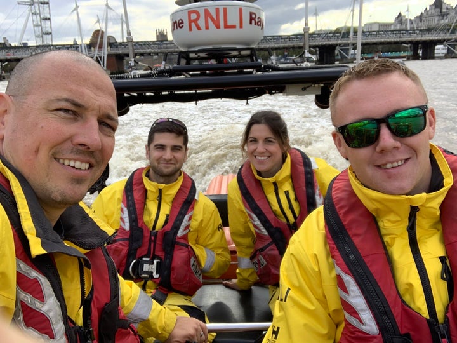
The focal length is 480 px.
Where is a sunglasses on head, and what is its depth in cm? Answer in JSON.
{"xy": [392, 122], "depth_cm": 84.6}
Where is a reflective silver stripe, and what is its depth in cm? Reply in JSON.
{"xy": [39, 306], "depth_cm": 78.0}
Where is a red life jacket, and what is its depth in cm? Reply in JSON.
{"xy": [267, 218], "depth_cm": 147.5}
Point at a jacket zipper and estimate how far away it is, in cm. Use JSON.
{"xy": [424, 275], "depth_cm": 85.1}
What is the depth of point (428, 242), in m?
0.878
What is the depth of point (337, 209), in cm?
94.9
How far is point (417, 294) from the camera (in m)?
0.849
